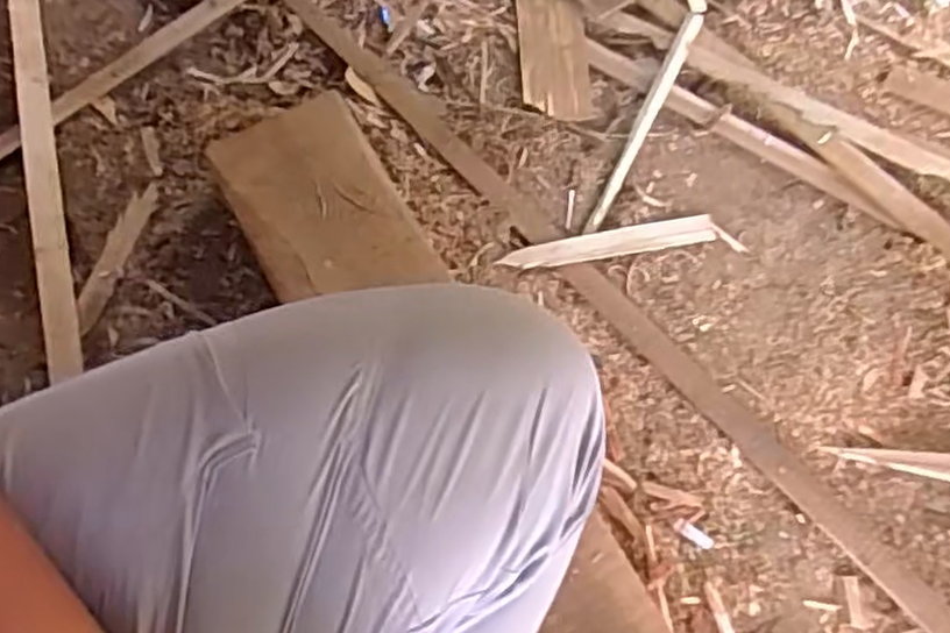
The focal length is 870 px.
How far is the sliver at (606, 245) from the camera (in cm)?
70.6
